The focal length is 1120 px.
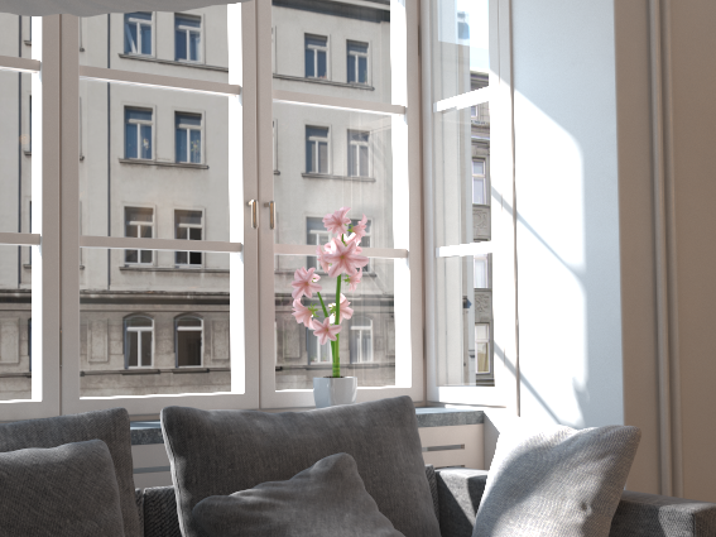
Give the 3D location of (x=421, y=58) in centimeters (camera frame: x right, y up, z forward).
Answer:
(23, 78, 420)

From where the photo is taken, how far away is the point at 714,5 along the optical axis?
366 centimetres

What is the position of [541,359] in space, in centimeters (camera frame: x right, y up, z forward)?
(59, -29, 362)

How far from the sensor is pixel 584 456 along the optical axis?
2802 mm

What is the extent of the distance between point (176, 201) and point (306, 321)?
50099mm

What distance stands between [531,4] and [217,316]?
162ft

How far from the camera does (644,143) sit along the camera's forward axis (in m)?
3.44

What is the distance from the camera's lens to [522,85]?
3731mm

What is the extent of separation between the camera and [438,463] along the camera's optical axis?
3724 mm

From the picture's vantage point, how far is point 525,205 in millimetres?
3700

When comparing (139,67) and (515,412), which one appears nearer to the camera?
(515,412)

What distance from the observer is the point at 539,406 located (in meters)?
3.62

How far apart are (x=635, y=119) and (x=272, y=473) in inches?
60.4

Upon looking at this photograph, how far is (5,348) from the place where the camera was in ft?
169

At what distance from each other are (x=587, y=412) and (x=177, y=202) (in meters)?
50.5

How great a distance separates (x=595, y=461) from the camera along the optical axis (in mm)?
2784

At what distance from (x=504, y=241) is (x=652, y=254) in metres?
0.52

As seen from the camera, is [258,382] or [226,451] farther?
[258,382]

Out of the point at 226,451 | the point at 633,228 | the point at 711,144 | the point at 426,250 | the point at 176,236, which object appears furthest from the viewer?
the point at 176,236

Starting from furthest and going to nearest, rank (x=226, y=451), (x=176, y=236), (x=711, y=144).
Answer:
1. (x=176, y=236)
2. (x=711, y=144)
3. (x=226, y=451)

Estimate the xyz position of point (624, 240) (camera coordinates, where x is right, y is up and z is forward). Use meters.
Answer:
(0.79, 0.08, 3.37)

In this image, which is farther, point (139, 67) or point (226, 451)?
point (139, 67)

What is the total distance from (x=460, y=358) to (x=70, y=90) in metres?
28.0
